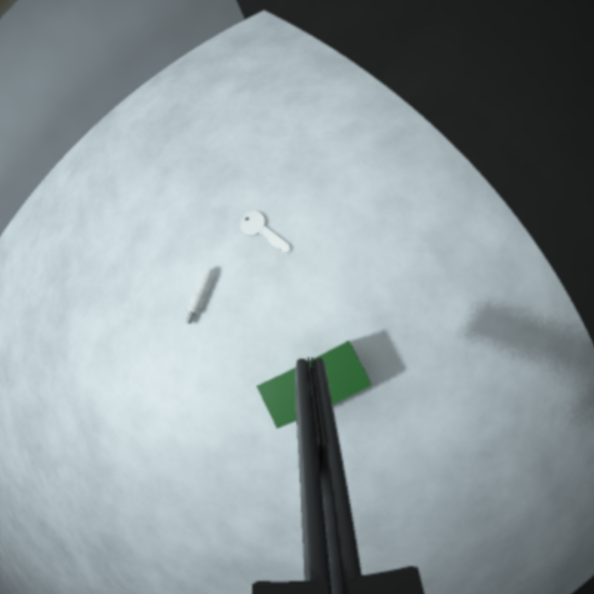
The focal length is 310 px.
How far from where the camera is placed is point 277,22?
304mm

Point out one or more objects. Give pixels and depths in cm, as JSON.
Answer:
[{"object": "key", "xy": [259, 227], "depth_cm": 24.9}, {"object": "plug", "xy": [200, 294], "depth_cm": 24.5}, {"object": "block", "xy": [339, 376], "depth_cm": 19.2}]

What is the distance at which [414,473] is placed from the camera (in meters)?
0.196

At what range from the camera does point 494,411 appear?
0.191m

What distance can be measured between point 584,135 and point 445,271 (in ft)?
5.039

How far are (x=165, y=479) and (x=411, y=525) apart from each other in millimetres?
219

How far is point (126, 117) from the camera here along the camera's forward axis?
0.327 m

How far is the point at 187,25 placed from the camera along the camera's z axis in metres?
0.383

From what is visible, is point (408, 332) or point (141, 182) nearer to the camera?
point (408, 332)

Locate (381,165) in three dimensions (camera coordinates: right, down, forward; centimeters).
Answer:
(7.4, -11.3, 24.0)

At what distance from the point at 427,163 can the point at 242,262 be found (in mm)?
183

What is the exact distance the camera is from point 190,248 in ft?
0.868

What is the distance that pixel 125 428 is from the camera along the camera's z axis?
0.250 metres

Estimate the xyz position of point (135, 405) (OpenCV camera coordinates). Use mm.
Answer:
(-152, 106, 251)

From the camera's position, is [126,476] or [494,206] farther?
[126,476]

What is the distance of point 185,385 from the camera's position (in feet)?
0.801

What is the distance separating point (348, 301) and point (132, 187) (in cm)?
26.8

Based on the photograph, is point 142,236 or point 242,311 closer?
point 242,311
